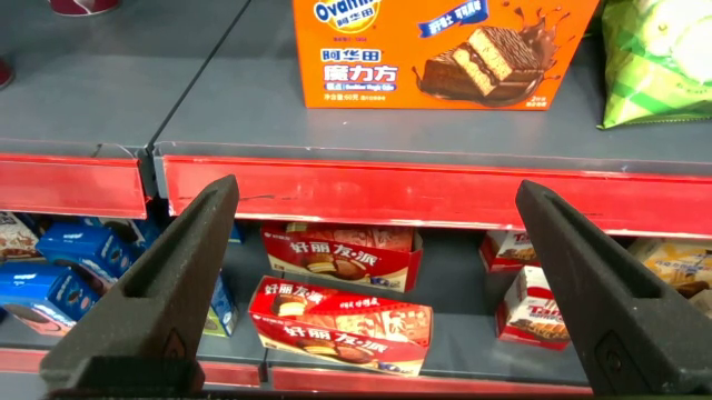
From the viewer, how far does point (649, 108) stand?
0.24 m

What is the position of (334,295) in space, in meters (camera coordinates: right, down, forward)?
(-0.029, 0.133, 0.506)

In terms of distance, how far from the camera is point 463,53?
236 mm

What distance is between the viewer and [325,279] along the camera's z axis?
64.2cm

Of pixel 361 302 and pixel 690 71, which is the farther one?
pixel 361 302

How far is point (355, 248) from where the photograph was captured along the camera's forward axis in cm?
57.1

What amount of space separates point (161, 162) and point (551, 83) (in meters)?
0.27

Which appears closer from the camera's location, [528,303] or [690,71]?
[690,71]

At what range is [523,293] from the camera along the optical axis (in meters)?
0.50

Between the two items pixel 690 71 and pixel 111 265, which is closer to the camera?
pixel 690 71

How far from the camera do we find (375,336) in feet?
1.55

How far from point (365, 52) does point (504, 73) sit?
0.311 ft

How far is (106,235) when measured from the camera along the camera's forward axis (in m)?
0.55

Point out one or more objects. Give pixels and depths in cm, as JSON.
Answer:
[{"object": "orange wafer box", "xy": [439, 50], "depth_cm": 23.5}]

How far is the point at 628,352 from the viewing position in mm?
73

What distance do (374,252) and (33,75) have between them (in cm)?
44.3

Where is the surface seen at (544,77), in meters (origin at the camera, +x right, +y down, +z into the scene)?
(0.129, -0.083, 0.246)

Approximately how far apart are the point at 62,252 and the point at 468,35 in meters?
0.60
